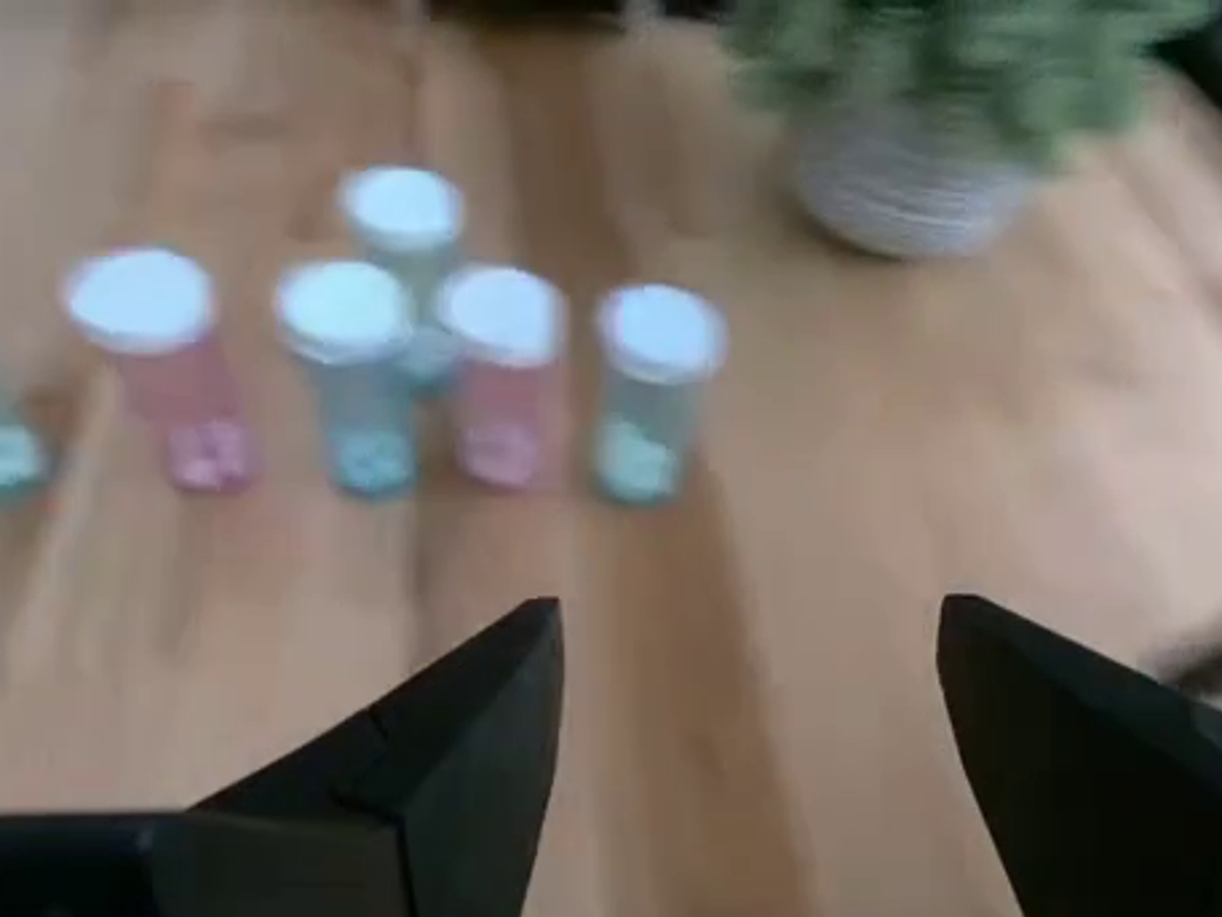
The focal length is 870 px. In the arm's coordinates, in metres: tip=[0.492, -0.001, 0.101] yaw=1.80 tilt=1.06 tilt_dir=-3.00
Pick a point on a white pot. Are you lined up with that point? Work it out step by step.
White pot: pixel (918, 188)
Spot straight below the gripper: (660, 874)
Error right in the picture ≈ 0.079 m
Error up in the picture ≈ 0.212 m
Picture right, in the arm's axes = (cos(yaw), sin(yaw)) = (cos(1.80), sin(1.80)) = (-0.227, 0.974)
Picture up, in the arm's axes = (-sin(yaw), cos(yaw)) = (-0.974, -0.227)
Move = error right × picture right + error up × picture up = 0.079 × (-0.227, 0.974) + 0.212 × (-0.974, -0.227) = (-0.224, 0.029) m
New position = tip + move = (0.492, -0.001) + (-0.224, 0.029) = (0.268, 0.028) m
Distance to move = √((-0.224)² + 0.029²) = 0.226 m
Lined up (within 0.02 m)? 0.226 ≥ 0.02, so no
